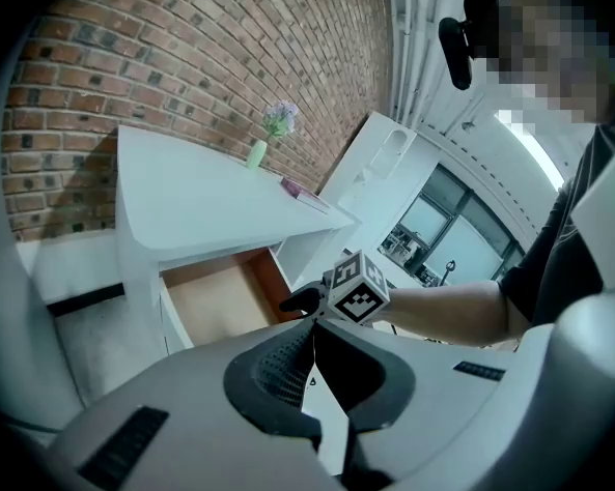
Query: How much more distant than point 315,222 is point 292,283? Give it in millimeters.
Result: Approximately 673 mm.
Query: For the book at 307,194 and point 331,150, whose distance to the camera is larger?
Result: Point 331,150.
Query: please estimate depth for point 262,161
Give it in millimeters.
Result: Approximately 931 mm.
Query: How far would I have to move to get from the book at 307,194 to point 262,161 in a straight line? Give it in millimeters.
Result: Approximately 548 mm.
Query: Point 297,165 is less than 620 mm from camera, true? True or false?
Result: False.
